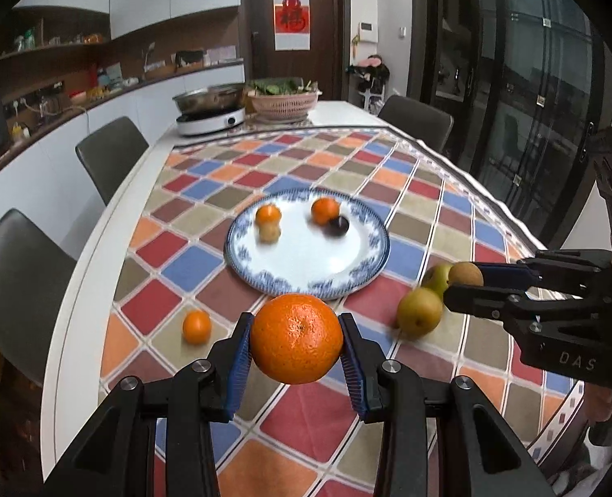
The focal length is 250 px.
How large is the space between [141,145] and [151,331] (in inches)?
35.85

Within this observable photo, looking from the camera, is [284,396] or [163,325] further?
[163,325]

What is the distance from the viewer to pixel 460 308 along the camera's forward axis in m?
0.13

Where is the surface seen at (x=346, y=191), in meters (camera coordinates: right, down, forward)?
(0.074, -0.105, 0.445)

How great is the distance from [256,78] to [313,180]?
82.94 inches

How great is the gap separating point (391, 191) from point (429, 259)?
180 millimetres

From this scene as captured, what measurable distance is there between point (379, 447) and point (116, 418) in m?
0.20

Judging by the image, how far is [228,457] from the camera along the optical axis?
149 millimetres

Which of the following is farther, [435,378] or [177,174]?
[177,174]

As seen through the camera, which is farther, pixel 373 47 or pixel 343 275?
pixel 373 47

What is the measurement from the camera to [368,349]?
0.09 metres

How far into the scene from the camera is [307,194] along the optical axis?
1.348 ft

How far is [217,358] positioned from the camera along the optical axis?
80mm

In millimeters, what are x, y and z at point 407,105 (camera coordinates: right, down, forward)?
(399, -559, 807)

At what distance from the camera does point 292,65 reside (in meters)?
1.92

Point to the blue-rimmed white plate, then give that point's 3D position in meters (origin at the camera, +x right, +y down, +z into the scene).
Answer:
(319, 283), at (0.015, 0.039, 0.280)

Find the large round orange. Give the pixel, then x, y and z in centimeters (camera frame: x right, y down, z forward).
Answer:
(297,338), at (-0.3, 3.2, 8.5)

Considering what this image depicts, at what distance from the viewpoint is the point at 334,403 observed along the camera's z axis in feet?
0.63

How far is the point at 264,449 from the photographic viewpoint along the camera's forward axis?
0.518ft

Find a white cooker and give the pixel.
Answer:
(211, 120)
